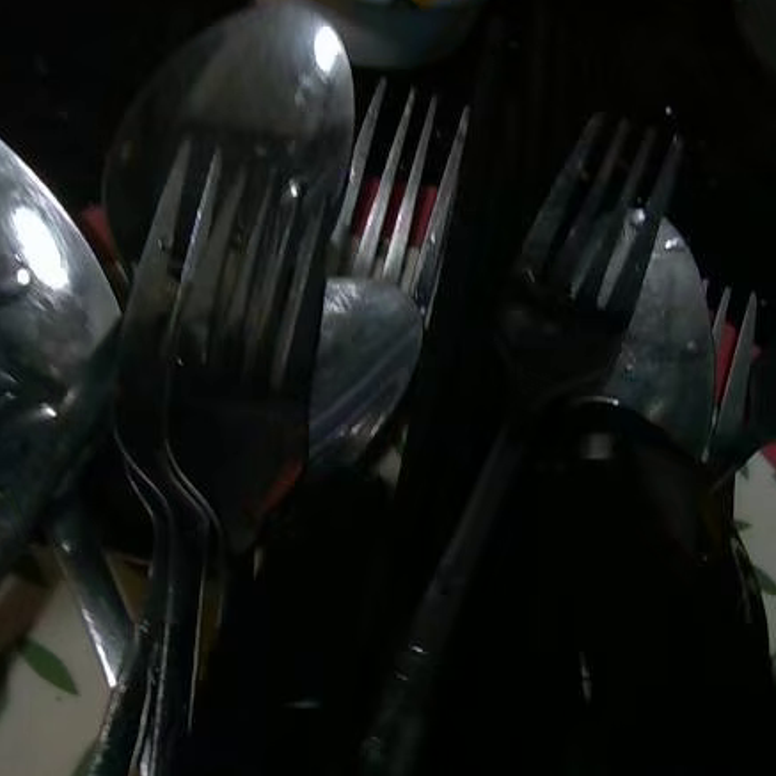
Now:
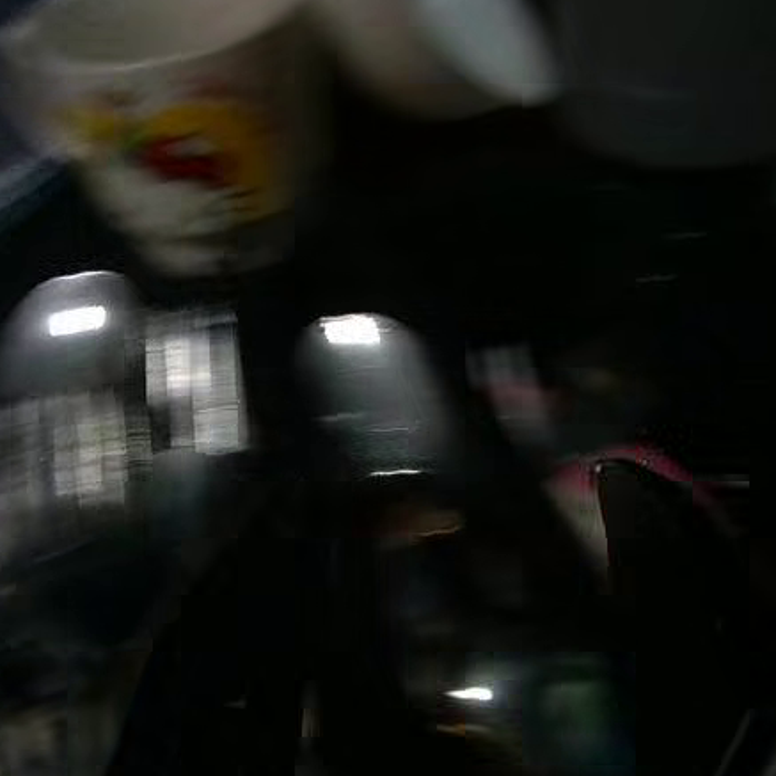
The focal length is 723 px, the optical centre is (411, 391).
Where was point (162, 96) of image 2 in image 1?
out of view
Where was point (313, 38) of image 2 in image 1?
out of view
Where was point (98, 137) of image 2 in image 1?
out of view
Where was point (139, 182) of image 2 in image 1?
out of view
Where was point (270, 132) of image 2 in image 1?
out of view
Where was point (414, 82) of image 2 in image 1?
out of view
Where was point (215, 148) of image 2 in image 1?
out of view
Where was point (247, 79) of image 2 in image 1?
out of view
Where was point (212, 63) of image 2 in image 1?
out of view
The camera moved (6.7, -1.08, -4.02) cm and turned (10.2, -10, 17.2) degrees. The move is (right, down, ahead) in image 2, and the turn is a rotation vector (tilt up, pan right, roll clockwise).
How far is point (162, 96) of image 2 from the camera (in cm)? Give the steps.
In image 1: out of view, so can't triangulate
Depth by eye ~ 19.6 cm
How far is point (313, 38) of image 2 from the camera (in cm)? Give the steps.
In image 1: out of view, so can't triangulate
Depth by eye ~ 21.6 cm
